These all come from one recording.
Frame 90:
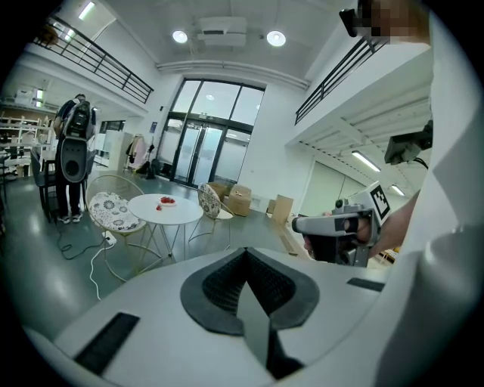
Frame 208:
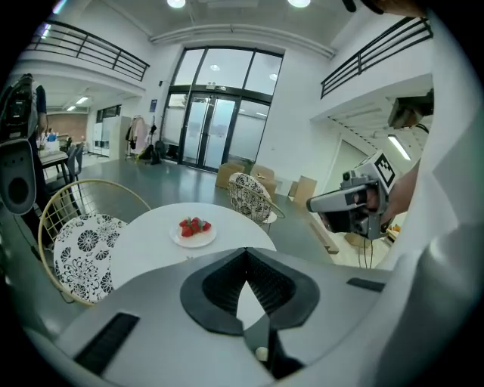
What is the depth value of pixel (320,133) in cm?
281 centimetres

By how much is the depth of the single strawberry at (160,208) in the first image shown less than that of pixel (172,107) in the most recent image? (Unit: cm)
245 centimetres

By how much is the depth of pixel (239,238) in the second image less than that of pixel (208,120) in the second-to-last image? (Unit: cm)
331 centimetres

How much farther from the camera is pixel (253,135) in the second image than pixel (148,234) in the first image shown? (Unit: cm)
212 centimetres

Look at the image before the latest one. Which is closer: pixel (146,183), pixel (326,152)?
pixel (146,183)

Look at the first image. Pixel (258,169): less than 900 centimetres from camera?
yes

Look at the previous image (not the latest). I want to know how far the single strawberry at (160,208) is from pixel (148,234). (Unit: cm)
104 centimetres

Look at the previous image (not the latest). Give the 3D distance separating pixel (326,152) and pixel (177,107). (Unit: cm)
602 centimetres

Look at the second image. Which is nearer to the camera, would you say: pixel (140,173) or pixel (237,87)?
pixel (140,173)

